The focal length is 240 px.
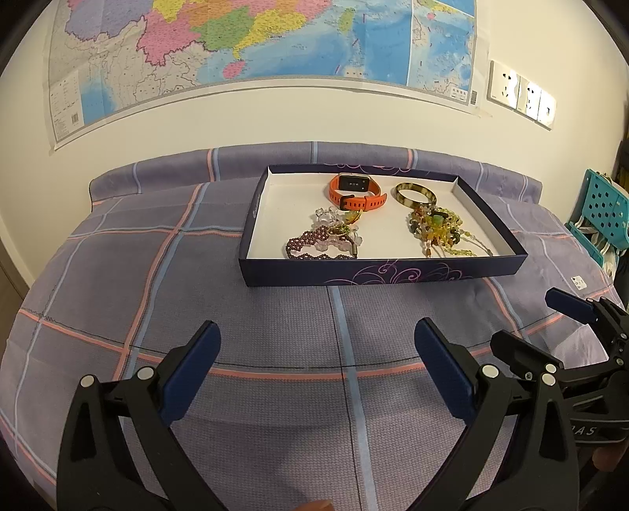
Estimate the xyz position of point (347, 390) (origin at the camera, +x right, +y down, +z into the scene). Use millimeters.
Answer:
(20, 87, 136)

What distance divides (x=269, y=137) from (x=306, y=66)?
0.134 m

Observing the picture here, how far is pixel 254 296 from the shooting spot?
190mm

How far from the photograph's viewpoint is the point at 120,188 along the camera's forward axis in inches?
13.53

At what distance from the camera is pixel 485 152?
380 millimetres

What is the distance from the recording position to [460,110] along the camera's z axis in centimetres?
32.9

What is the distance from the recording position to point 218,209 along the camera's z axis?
0.283 meters

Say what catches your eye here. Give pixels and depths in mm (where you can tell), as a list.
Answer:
- plaid bedspread [138, 299]: 174 mm
- dark box lid [377, 273]: 193 mm
- orange smartwatch [356, 193]
- bangle [415, 195]

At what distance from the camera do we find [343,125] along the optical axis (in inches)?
13.96

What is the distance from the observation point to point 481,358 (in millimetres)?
145

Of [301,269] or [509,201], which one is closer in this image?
[301,269]

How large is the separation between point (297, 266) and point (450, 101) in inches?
15.91

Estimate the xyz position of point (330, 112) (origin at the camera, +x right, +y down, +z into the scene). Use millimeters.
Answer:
(22, -225, 340)

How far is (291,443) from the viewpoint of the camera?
10.8cm

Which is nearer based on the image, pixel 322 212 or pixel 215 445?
pixel 215 445

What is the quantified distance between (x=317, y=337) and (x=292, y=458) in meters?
0.087

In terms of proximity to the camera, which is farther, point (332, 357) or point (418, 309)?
point (418, 309)

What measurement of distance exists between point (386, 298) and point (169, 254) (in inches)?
8.47
